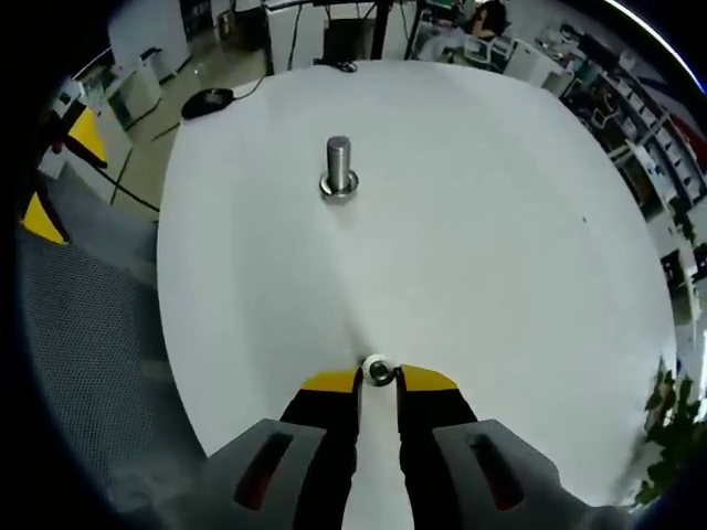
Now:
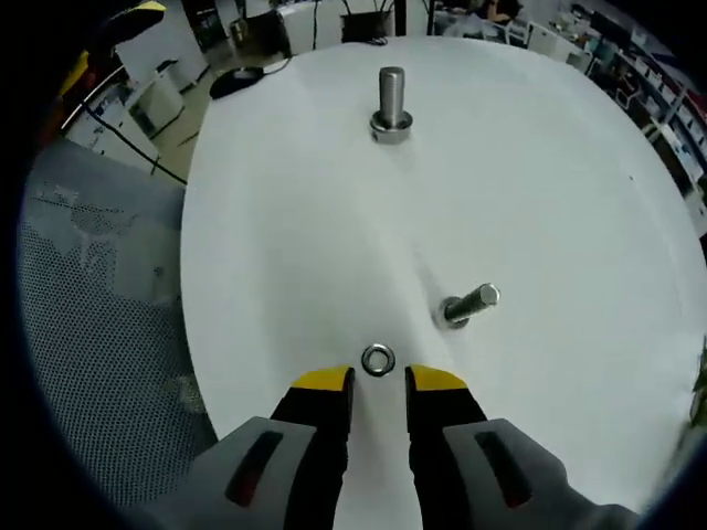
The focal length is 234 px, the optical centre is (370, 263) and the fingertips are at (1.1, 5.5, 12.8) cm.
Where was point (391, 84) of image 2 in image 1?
[337, 157]
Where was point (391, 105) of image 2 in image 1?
[338, 173]
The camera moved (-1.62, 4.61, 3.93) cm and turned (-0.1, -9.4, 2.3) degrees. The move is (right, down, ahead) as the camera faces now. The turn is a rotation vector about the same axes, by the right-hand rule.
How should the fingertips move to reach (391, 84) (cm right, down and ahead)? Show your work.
Same point in image 1: (337, 157)
Lens distortion: too large to triangulate
Depth ≈ 13.3 cm
Right of the camera ≈ 1.5 cm
Down from the camera ≈ -13.1 cm
Offset = (right, down, depth) - fingertips = (1.5, -13.1, 13.3) - (1.1, 5.5, 12.8) = (0.4, -18.6, 0.5) cm
Between the fingers? no
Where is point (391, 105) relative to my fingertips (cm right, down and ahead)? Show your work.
Same point in image 1: (338, 173)
Lens distortion: too large to triangulate
Depth ≈ 15.3 cm
Right of the camera ≈ 1.6 cm
Down from the camera ≈ -12.5 cm
Offset = (right, down, depth) - fingertips = (1.6, -12.5, 15.3) - (1.1, 5.5, 12.8) = (0.5, -18.0, 2.5) cm
Between the fingers? no
